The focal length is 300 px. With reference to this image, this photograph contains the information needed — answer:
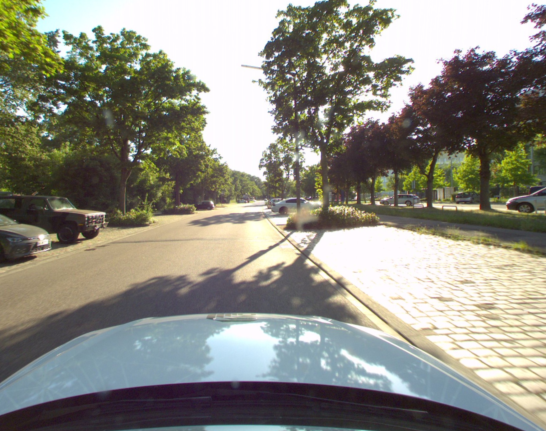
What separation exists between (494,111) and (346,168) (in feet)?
83.3

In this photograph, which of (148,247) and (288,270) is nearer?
(288,270)

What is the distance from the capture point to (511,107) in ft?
65.3

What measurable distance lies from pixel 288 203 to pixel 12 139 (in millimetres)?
21618

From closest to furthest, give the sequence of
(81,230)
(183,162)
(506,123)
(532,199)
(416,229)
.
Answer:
(81,230)
(416,229)
(506,123)
(532,199)
(183,162)

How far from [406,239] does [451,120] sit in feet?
42.4

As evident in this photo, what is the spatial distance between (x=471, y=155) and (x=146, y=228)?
21211 mm

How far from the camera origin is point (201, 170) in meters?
37.0

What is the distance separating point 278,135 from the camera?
17.0 metres

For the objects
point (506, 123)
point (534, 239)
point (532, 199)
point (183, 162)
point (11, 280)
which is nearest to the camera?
point (11, 280)

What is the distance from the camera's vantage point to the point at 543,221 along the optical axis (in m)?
12.8

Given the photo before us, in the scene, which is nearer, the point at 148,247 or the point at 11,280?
the point at 11,280

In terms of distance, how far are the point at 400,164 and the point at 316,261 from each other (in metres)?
29.1

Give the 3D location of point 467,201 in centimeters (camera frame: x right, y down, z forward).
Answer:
(2417, -189, 4277)

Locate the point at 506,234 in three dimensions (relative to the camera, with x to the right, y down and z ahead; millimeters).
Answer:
(6988, 531, 10558)

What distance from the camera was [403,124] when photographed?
83.9 ft

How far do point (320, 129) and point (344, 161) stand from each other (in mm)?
30369

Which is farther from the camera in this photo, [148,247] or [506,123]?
[506,123]

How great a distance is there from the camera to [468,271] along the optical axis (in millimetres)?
6345

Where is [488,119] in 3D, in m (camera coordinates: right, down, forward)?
(11.40, -5.19, 18.12)

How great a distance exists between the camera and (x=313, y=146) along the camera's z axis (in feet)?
51.4

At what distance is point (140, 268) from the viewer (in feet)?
21.9

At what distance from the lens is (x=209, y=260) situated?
7.55 meters
